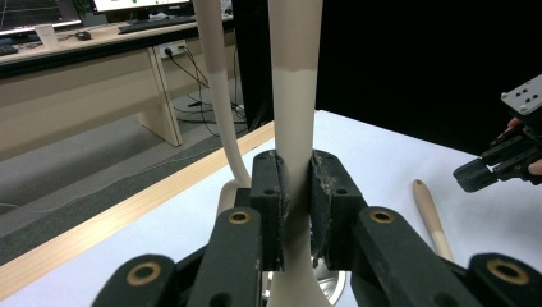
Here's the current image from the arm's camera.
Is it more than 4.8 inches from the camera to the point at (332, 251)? no
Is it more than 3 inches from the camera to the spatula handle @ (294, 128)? yes
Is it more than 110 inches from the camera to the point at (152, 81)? no
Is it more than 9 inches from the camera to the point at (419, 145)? yes
